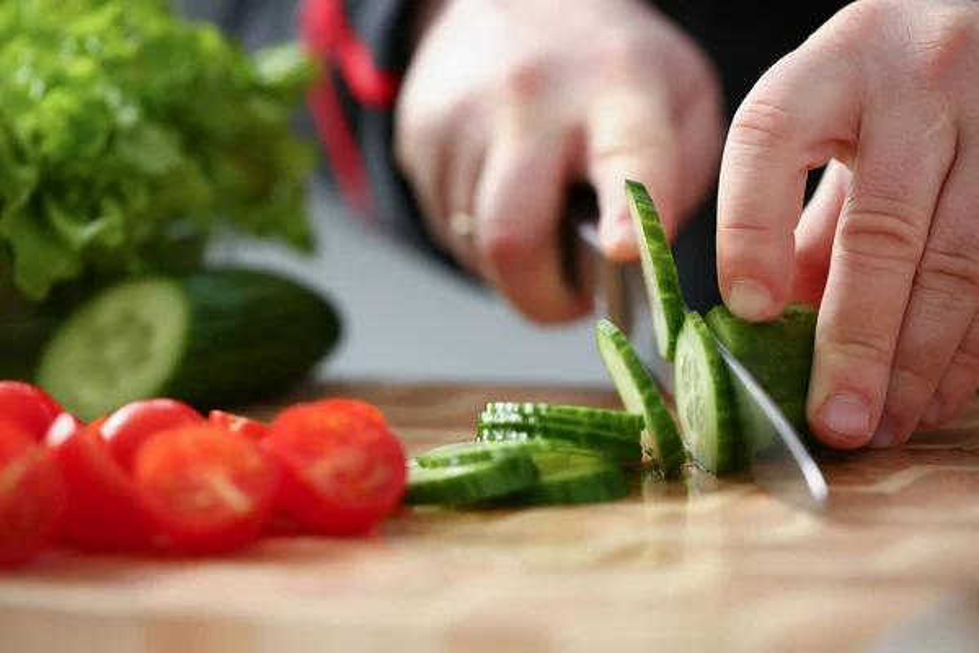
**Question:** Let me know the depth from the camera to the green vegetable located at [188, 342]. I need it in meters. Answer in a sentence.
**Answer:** The depth of the green vegetable located at [188, 342] is 0.74 m.

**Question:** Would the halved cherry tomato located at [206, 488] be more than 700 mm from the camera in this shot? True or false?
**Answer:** False

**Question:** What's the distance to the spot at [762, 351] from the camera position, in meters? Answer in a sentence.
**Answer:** The z-distance from the camera to the spot at [762, 351] is 0.54 m.

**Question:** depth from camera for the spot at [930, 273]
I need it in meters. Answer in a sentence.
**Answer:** The range from the camera to the spot at [930, 273] is 0.55 m.

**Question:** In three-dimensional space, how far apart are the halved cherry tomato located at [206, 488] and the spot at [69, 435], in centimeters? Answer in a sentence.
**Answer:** The spot at [69, 435] lies at a distance from the halved cherry tomato located at [206, 488] of about 4 cm.

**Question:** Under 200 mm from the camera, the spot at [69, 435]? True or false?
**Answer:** False

